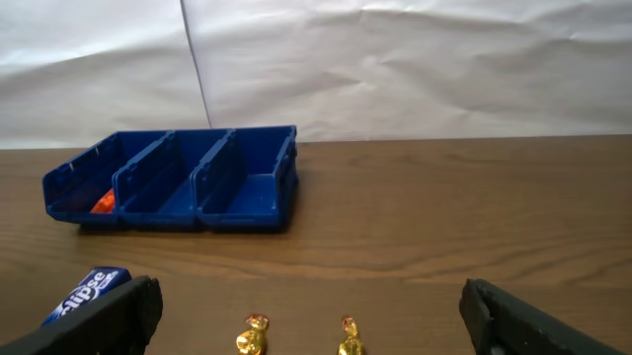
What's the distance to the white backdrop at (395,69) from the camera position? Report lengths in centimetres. I'd say 54.0 centimetres.
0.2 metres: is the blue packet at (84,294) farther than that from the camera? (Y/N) Y
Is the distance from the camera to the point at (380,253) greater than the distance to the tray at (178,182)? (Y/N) N
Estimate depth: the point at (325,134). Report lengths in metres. 0.610 metres from the camera.
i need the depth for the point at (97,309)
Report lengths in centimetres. It's roughly 7.1 centimetres from the lens.
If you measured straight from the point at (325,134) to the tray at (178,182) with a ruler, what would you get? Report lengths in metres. Roughly 0.272 metres.
